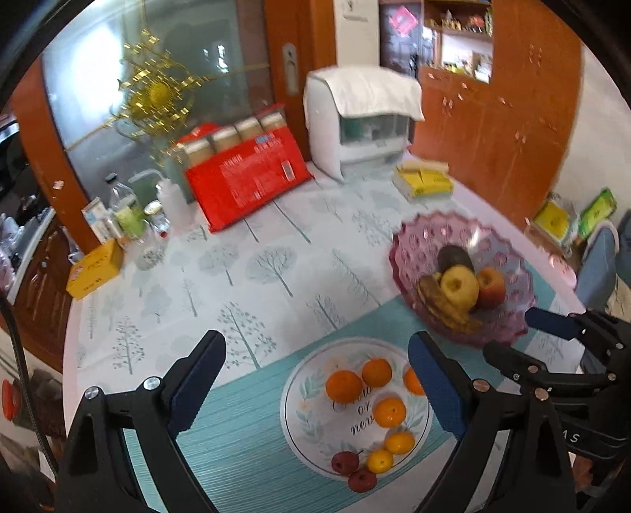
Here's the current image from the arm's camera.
From this vantage point, how far off is the yellow apple in centimeters? If something is missing from the image, reply 'None'.
The depth is 31.1 cm.
Give the depth of point 434,321 relative to the camera. (in centimeters)
Close to 30.0 cm.
Find the distance between the dark avocado and the camera. (in centimeters)
If something is missing from the image, reply 'None'.
Estimated at 35.8 cm.
Find a white patterned plate and give the pixel. If something is missing from the image, reply 'None'.
312,394
Find a yellow box and give the pixel. If something is missing from the image, reply 'None'.
424,180
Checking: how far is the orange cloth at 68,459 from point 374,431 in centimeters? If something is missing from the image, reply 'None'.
None
